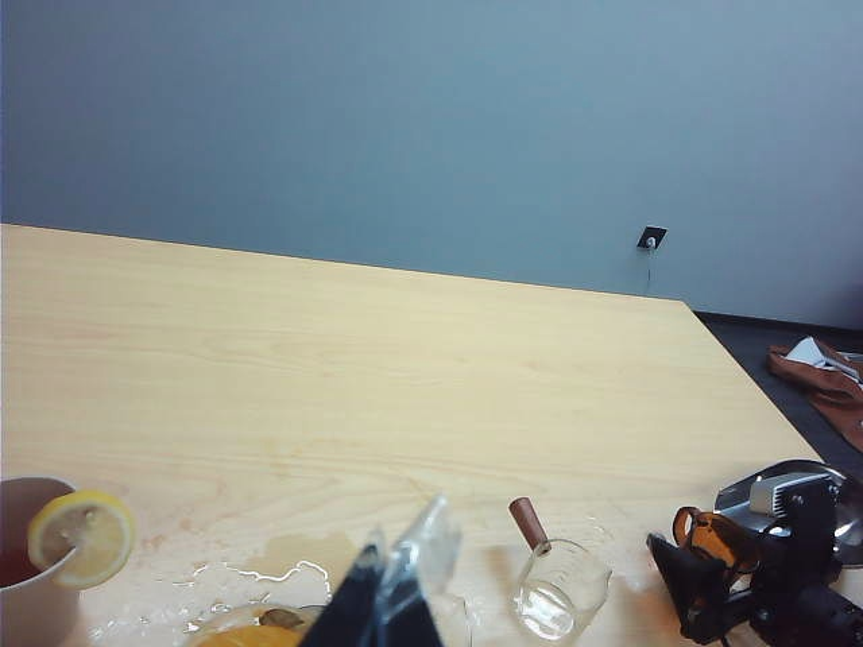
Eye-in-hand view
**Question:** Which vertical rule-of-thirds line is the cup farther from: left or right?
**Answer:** left

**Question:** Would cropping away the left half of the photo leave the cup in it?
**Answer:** yes

